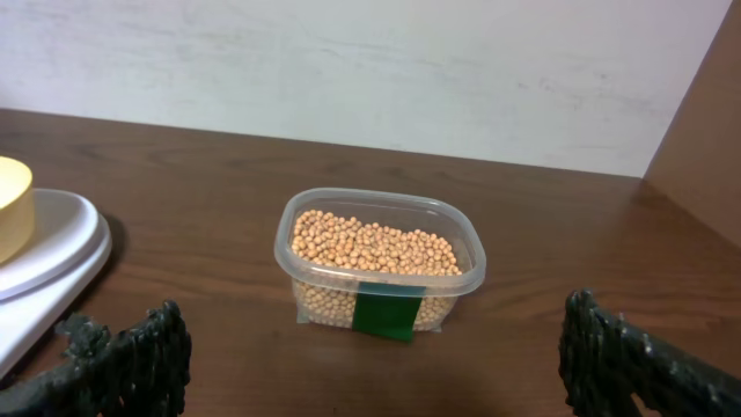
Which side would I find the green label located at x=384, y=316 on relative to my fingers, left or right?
The answer is right.
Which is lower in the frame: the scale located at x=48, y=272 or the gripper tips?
In the frame, the gripper tips appear lower than the scale located at x=48, y=272.
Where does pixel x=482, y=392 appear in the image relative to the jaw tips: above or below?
Pixel x=482, y=392 appears below the jaw tips in the image.
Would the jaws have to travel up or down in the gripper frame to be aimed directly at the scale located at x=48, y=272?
In the end effector's frame, the vertical direction toward the scale located at x=48, y=272 is down.
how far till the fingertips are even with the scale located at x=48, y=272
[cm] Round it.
Estimated 15 cm.
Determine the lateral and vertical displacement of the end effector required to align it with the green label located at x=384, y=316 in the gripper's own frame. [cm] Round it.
It's 1 cm right and 12 cm down in the gripper's frame.
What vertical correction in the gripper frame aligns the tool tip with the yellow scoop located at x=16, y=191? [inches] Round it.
You'd move 1 in down.
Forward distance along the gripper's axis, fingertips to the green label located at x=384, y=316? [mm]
Something like 146 mm.
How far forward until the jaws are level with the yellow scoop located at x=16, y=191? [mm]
It's 168 mm.
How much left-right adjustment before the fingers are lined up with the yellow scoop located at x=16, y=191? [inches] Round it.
10 in left or so.
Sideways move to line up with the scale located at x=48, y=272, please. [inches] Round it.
It comes to 9 in left.
